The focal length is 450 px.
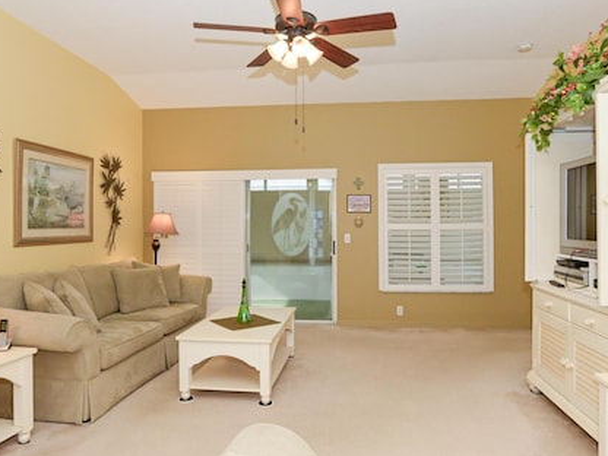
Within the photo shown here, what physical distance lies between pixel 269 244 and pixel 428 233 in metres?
1.99

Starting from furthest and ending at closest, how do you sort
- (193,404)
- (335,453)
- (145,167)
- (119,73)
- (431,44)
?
(145,167)
(119,73)
(431,44)
(193,404)
(335,453)

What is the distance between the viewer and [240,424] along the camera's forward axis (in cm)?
281

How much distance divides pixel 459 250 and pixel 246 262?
264 cm

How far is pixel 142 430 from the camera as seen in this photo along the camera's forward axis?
2738 mm

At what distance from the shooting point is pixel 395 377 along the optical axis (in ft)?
12.1

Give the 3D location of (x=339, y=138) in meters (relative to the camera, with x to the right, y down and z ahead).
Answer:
(0.44, -1.12, 5.56)

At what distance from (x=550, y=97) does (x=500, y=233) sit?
279cm

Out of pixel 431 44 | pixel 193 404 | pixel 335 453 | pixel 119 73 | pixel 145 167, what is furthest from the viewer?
pixel 145 167

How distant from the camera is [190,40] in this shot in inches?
159

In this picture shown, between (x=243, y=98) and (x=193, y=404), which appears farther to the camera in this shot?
(x=243, y=98)

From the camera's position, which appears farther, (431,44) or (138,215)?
(138,215)

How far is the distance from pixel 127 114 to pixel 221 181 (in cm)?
136

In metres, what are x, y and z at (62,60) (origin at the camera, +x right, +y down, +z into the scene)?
(-2.23, -1.55, 4.15)

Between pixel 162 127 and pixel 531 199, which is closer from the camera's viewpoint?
pixel 531 199

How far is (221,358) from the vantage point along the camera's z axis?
3.93 meters

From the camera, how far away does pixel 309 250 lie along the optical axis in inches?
225

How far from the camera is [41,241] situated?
393 cm

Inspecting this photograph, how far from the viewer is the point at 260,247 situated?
580cm

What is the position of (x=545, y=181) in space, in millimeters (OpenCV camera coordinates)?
(1817, -347, 3362)

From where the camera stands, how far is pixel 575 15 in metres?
3.47

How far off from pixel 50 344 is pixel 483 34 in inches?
160

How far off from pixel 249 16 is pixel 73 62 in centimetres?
195
